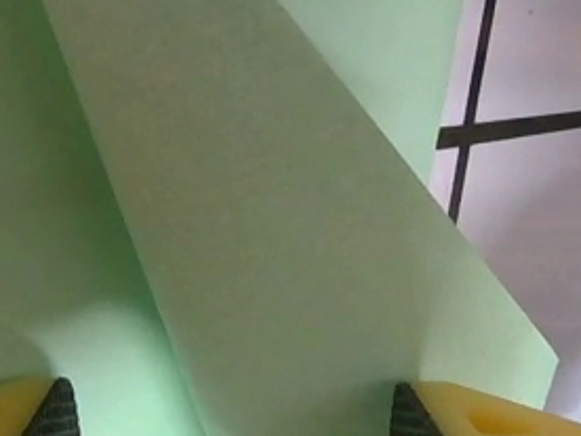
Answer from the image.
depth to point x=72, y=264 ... 9.3 cm
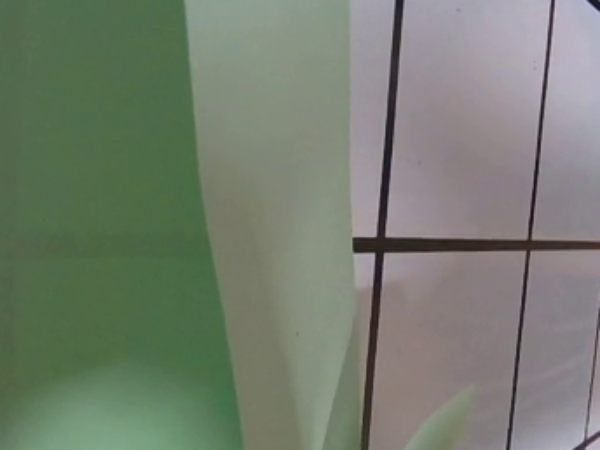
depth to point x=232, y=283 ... 13.9 cm
